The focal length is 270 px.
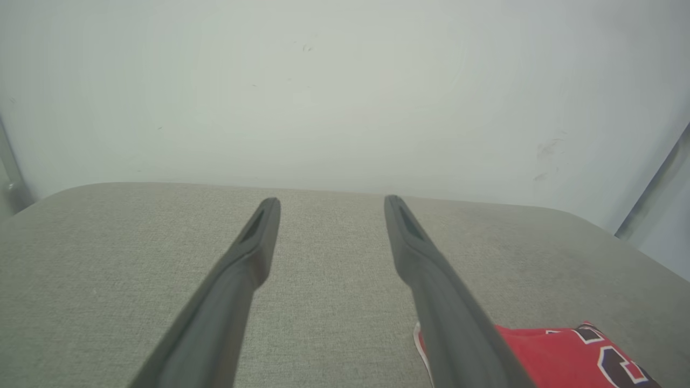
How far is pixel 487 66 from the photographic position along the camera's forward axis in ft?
2.116

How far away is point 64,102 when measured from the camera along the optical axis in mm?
539

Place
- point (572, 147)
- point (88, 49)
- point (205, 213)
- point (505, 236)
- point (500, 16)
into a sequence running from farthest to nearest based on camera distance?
point (572, 147) > point (500, 16) > point (88, 49) > point (505, 236) > point (205, 213)

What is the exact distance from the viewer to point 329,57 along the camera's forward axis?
22.94 inches

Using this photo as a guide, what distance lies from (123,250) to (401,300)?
31.8 centimetres

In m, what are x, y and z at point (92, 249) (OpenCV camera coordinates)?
(-0.285, 0.073, 0.286)

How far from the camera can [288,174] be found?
2.226ft

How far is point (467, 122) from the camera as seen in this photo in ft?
2.298

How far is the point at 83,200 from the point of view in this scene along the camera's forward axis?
0.380 m

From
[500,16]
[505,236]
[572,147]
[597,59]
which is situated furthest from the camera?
[572,147]

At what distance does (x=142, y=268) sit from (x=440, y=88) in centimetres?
67.3

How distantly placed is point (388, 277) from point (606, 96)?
898mm

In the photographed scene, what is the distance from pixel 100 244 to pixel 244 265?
34.2 cm

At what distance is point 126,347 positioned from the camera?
0.656 feet

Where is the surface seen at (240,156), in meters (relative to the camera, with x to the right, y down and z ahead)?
(-0.254, -0.071, 0.643)

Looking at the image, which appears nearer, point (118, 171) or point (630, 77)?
point (118, 171)

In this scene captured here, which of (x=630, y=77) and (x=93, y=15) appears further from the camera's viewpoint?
(x=630, y=77)

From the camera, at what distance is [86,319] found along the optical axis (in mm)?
214

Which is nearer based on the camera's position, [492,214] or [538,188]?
[492,214]

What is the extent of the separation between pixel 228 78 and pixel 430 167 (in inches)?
21.72

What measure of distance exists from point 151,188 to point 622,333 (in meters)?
0.699

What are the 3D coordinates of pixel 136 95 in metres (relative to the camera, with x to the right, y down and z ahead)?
(-0.451, -0.194, 0.556)

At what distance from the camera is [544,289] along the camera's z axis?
336mm
